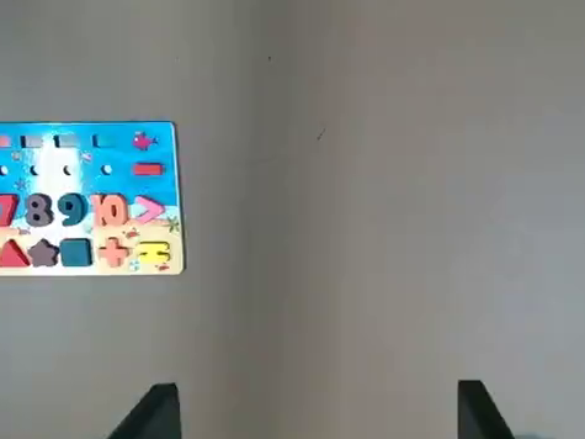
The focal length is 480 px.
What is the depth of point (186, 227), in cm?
56.2
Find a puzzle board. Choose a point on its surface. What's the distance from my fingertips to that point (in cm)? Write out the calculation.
Where the fingertips would meet: at (322, 384), depth ≈ 15.6 cm
Puzzle board: at (74, 199), depth ≈ 55.0 cm
Forward = object depth − fingertip depth = 55.0 − 15.6 = 39.4 cm
Right of the fingertips ≈ -31.0 cm
Down from the fingertips ≈ -7.5 cm
Total distance = √(forward² + right² + down²) = √(39.4² + (-31.0)² + (-7.5)²) = 50.7 cm
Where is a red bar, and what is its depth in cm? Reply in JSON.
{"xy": [141, 168], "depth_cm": 54.7}
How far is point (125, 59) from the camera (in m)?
0.528
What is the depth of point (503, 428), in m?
0.117
